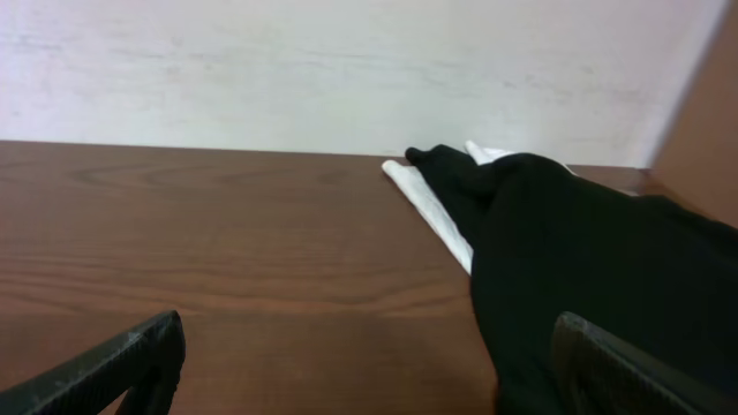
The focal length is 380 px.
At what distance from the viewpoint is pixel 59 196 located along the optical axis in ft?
1.453

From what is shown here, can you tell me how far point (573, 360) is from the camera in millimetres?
86

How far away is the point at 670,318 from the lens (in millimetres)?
306

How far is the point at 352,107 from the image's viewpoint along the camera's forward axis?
1.899 ft

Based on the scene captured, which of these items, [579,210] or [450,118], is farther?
[450,118]

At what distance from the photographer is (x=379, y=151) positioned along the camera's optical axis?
2.031ft

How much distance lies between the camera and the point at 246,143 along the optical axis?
59.7 centimetres

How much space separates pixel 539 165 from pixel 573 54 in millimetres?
225

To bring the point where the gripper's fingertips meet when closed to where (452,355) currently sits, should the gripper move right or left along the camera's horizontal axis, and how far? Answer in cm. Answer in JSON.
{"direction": "right", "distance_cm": 6.9}

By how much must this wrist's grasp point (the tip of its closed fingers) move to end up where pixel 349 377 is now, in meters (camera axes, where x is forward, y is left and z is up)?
(0.176, 0.011, -0.090)

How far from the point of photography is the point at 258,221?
1.413 feet

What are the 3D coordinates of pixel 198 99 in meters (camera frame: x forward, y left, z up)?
(0.558, 0.250, 0.159)

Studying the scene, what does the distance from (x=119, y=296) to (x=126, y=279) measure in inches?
0.87

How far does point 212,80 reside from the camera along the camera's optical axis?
0.545 m

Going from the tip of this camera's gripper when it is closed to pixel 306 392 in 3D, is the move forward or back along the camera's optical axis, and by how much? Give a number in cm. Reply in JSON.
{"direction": "forward", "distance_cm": 16.2}

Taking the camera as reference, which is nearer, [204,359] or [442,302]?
[204,359]

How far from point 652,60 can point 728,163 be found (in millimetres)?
185

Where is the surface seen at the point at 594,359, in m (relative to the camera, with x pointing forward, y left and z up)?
(0.079, -0.049, -0.033)

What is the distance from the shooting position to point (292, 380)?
264 mm

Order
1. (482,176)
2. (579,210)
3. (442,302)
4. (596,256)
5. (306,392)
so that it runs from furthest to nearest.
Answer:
(482,176) > (579,210) > (596,256) > (442,302) > (306,392)

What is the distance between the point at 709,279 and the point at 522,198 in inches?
7.15

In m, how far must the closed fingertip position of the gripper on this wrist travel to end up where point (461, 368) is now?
0.221

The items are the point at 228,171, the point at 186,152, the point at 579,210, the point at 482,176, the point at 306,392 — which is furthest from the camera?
the point at 186,152

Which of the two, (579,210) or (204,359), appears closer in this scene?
(204,359)

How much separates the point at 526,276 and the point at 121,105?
597 mm

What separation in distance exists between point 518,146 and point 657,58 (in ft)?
0.782

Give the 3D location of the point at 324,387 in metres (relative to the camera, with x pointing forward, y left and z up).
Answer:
(0.262, 0.029, -0.128)
